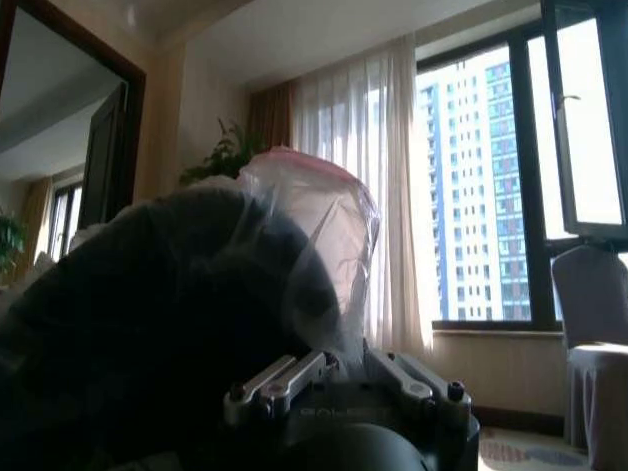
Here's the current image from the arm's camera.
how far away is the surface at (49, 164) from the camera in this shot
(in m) 4.739 m.
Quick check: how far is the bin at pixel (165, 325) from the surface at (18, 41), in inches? 121.9 in.
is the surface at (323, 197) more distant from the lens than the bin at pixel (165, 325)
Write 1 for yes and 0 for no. 1
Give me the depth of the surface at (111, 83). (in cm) 277.4 cm.
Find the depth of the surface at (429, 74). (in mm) 2947 mm.
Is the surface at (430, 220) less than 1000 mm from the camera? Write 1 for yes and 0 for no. 0
